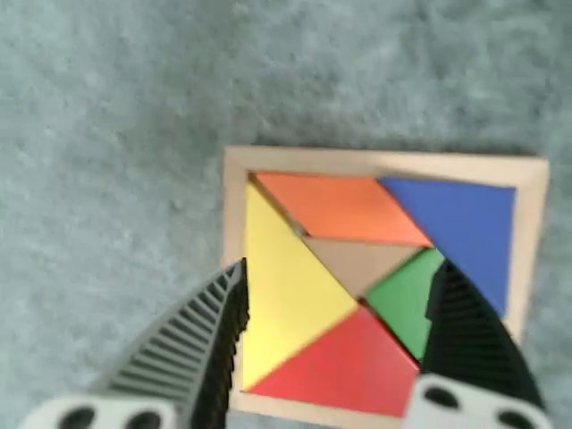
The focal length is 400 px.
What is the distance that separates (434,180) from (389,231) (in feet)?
0.08

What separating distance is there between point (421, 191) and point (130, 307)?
14.8cm

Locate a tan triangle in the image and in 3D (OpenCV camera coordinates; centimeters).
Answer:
(357,263), at (2.9, 2.0, 16.3)

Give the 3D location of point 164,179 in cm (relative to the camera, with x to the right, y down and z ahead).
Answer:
(-5.5, -1.6, 18.5)

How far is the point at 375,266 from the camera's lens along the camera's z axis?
16.2cm

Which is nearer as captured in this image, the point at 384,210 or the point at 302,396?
the point at 384,210

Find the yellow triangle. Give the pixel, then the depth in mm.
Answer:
[281, 287], 172 mm

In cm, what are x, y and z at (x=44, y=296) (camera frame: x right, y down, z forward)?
(-12.6, 4.3, 21.2)

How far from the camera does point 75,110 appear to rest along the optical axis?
189mm

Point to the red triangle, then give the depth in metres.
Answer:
(349,363), 0.172 metres

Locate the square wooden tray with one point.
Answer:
(375,162)

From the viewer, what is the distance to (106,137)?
18.8 cm

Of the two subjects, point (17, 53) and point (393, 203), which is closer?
point (393, 203)

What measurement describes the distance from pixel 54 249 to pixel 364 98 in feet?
0.55

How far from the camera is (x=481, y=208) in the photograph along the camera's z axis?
0.493 feet

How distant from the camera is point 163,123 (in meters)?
0.18

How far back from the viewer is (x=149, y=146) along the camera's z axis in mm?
184

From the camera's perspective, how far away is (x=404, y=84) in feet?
0.52

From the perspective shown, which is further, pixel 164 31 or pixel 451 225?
pixel 164 31

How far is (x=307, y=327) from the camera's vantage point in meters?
0.17

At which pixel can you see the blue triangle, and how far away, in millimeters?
(464, 223), 152 millimeters

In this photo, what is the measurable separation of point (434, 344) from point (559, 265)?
0.328 feet
